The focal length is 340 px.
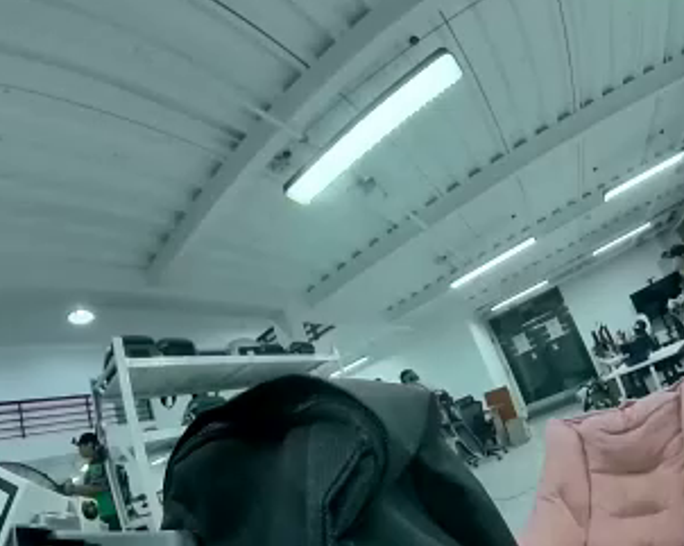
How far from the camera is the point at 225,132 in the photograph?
2087 mm

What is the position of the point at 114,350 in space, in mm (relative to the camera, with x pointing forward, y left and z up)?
(1624, 1250, -356)

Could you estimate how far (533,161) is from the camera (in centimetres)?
305.9

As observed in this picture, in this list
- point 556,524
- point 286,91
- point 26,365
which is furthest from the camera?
point 26,365

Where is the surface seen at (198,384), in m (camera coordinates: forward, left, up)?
(2.343, 1.093, -0.793)

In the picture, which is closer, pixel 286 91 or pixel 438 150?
pixel 286 91

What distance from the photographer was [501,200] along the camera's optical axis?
392.9cm

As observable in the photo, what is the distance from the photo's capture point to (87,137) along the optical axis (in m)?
1.683

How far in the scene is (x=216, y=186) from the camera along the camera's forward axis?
7.295 feet

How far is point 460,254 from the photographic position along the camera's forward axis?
4.867 metres

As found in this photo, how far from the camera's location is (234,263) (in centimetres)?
321.4

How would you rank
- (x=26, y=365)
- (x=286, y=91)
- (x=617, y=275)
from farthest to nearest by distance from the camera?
(x=617, y=275)
(x=26, y=365)
(x=286, y=91)

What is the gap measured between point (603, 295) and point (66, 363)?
804.6 centimetres

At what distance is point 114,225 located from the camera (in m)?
2.247

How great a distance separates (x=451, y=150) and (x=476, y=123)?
30.9 centimetres

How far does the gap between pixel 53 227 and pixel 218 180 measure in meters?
1.197

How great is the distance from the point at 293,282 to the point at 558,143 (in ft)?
9.834

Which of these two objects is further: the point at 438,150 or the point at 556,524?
the point at 438,150

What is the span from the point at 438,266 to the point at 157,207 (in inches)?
148.01

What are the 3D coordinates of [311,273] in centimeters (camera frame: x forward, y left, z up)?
(391.4, 34.2, 0.7)

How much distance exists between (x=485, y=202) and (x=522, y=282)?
258.5 cm

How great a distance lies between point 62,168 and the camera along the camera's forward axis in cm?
173.7

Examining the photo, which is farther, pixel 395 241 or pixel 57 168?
pixel 395 241
